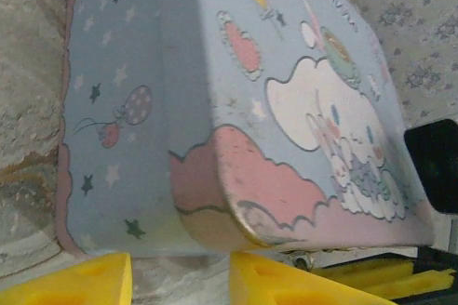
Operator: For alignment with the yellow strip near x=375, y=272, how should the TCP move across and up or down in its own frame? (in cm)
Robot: Move 8.2 cm right and 4.5 cm down.
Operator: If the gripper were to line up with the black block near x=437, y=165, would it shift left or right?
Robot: I'd say right.
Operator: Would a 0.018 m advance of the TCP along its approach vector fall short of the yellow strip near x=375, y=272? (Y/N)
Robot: Y
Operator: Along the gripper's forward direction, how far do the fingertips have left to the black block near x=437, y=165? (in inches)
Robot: Something like 2.8 in.
